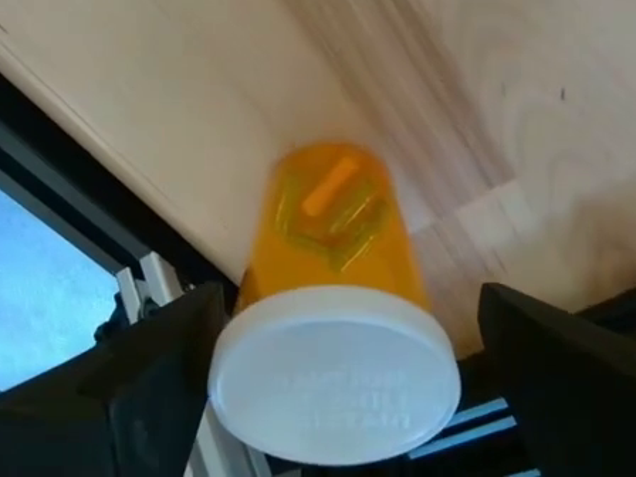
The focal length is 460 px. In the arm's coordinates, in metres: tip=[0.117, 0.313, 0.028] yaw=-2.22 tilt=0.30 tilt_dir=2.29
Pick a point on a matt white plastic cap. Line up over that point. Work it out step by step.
Matt white plastic cap: pixel (335, 379)
Going straight down, the gripper lands at: (361, 296)
Offset right in the image ≈ -0.005 m
Offset up in the image ≈ 0.014 m (measured in the arm's xy plane; from this camera angle, the point appears below the landing spot)
Image right, in the arm's axes = (cos(yaw), sin(yaw)) = (cos(-2.22), sin(-2.22)) = (-0.605, -0.797)
Image up, in the arm's axes = (-sin(yaw), cos(yaw)) = (0.797, -0.605)
Move = offset right × image right + offset up × image up = -0.005 × (-0.605, -0.797) + 0.014 × (0.797, -0.605) = (0.014, -0.004) m
Target = tip + move = (0.117, 0.313) + (0.014, -0.004) = (0.131, 0.309) m
Distance to move = √(0.014² + (-0.004)²) = 0.015 m
Already lined up (within 0.02 m)? 0.015 < 0.02, so yes
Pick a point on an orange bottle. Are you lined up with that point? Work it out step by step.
Orange bottle: pixel (332, 222)
Going straight down, the gripper lands at: (361, 296)
Offset right in the image ≈ -0.008 m
Offset up in the image ≈ 0.012 m
Image right, in the arm's axes = (cos(yaw), sin(yaw)) = (cos(-2.22), sin(-2.22)) = (-0.605, -0.797)
Image up, in the arm's axes = (-sin(yaw), cos(yaw)) = (0.797, -0.605)
Move = offset right × image right + offset up × image up = -0.008 × (-0.605, -0.797) + 0.012 × (0.797, -0.605) = (0.014, -0.001) m
Target = tip + move = (0.117, 0.313) + (0.014, -0.001) = (0.131, 0.312) m
Distance to move = √(0.014² + (-0.001)²) = 0.014 m
Lined up (within 0.02 m)? 0.014 < 0.02, so yes
